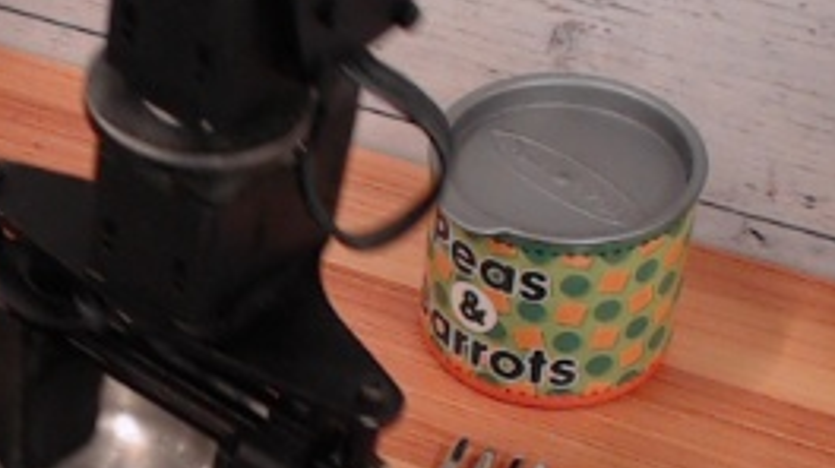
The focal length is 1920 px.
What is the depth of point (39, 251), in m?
0.386
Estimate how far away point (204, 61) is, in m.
0.317
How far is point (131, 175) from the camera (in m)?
0.343
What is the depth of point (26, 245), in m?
0.386
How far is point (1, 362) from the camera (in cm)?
39.2
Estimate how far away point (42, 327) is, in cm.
38.5
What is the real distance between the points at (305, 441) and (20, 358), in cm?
6.4
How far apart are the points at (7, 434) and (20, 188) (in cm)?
5.5
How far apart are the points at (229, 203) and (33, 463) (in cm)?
10.1
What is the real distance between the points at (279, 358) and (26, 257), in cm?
6.1
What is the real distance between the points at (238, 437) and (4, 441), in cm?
6.6
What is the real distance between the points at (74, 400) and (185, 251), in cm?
8.1
